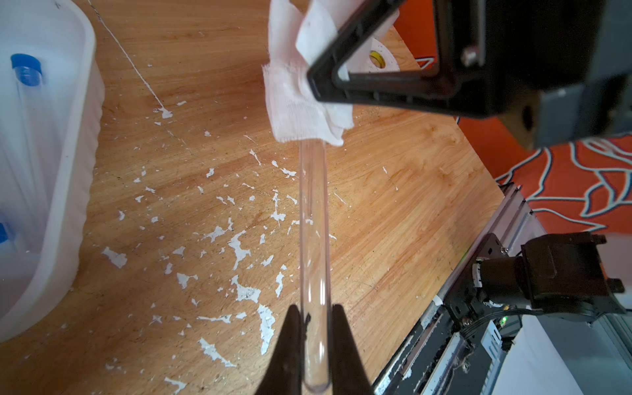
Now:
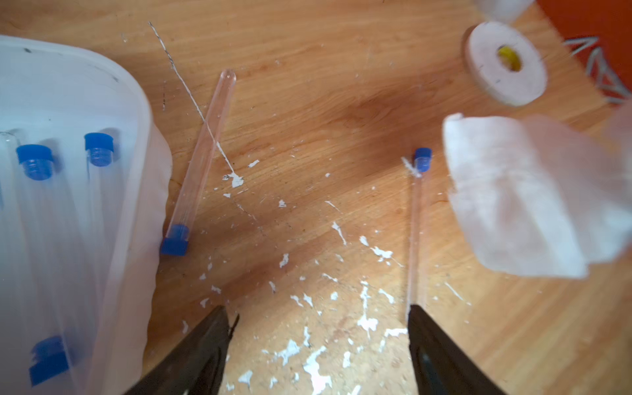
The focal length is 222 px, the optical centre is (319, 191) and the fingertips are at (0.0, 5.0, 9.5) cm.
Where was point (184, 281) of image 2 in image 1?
[119, 182]
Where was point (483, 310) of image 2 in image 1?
[359, 211]
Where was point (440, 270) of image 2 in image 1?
[331, 185]
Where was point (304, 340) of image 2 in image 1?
[229, 226]
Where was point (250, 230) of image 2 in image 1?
[180, 150]
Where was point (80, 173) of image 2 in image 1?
[7, 89]
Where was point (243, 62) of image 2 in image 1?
[169, 28]
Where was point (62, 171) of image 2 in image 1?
out of view
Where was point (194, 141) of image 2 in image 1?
[124, 80]
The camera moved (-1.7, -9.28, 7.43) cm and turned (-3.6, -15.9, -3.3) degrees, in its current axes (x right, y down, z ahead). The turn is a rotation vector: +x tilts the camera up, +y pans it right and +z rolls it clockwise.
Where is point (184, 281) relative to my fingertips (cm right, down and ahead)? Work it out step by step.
In image 1: (119, 182)
Lens distortion: small
Without the rotation = (119, 182) rotated by (3.6, 15.9, 3.3) degrees = (210, 163)
Parallax in y = 163 - 281 = -118 px
Pixels from centre = 163 - 191 = -28 px
Depth = (focal length × move down - pixels from centre × move ahead) / parallax = (222 × (-9.28) - (-28) × 7.43) / (-118) = (-2060.16 - (-208.04)) / (-118) = -1852.12 / (-118) = 15.7 cm
Right of the camera ≈ -9.6 cm
Down from the camera ≈ 6.0 cm
From the fingertips = (right, down, depth) - fingertips = (-9.6, 6.0, 15.7) - (0.0, 5.0, 9.5) = (-9.6, 1.0, 6.2) cm
If I closed now, would that point be between the fingertips? no
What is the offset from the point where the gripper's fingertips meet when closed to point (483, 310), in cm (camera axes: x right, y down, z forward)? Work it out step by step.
In image 1: (359, 211)
Lens distortion: small
Without the rotation = (359, 211) rotated by (3.6, 15.9, 3.3) degrees = (426, 203)
Parallax in y = 203 - 310 = -107 px
Pixels from centre = 203 - 191 = 12 px
Depth = (focal length × move down - pixels from centre × move ahead) / parallax = (222 × (-9.28) - 12 × 7.43) / (-107) = (-2060.16 - 89.16) / (-107) = -2149.32 / (-107) = 20.1 cm
Right of the camera ≈ 14.9 cm
Down from the camera ≈ 10.2 cm
From the fingertips = (right, down, depth) - fingertips = (14.9, 10.2, 20.1) - (0.0, 5.0, 9.5) = (14.9, 5.2, 10.6) cm
If I closed now, would that point be between the fingertips? no
